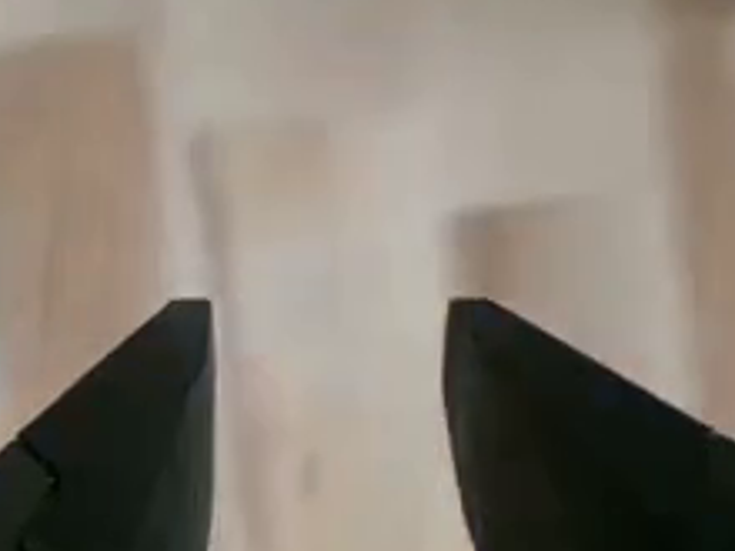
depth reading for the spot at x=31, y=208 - 8.4 inches.
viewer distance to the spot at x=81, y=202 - 8.4 inches.
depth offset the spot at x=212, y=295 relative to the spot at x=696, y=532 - 6.0 inches.
